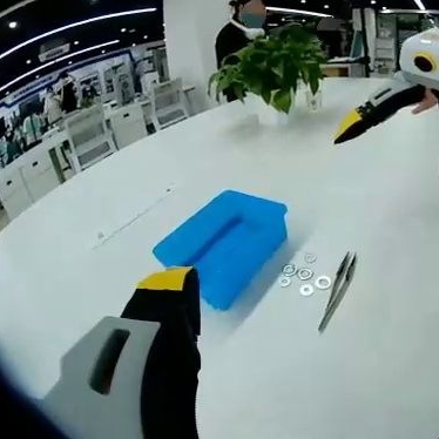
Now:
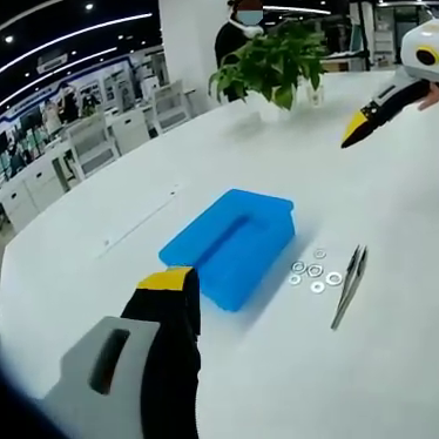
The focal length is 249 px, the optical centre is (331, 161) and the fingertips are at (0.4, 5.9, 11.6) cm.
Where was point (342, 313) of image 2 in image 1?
[330, 316]
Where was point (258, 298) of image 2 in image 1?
[248, 298]
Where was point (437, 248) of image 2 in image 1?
[426, 257]
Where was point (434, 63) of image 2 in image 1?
[431, 70]
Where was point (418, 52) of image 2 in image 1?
[416, 58]
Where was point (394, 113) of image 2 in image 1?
[389, 114]
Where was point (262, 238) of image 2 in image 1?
[254, 240]
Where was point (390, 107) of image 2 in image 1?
[384, 108]
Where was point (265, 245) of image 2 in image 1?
[257, 247]
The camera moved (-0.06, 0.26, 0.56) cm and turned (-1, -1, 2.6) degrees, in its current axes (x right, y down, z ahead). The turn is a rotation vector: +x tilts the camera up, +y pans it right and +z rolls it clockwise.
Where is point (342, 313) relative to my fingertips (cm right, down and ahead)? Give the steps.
Same point in image 1: (330, 316)
Lens distortion: too large to triangulate
Depth ≈ 22.3 cm
Right of the camera ≈ 1.2 cm
Down from the camera ≈ 15.9 cm
From the fingertips = (right, down, depth) − fingertips = (1.2, 15.9, 22.3) − (0.4, 5.9, 11.6) = (0.8, 10.0, 10.7) cm
Between the fingers? no
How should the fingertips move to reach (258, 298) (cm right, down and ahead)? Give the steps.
Same point in image 1: (248, 298)
Lens distortion: too large to triangulate
Depth ≈ 24.5 cm
Right of the camera ≈ -8.3 cm
Down from the camera ≈ 15.8 cm
From the fingertips = (right, down, depth) − fingertips = (-8.3, 15.8, 24.5) − (0.4, 5.9, 11.6) = (-8.7, 9.9, 12.9) cm
Between the fingers? no
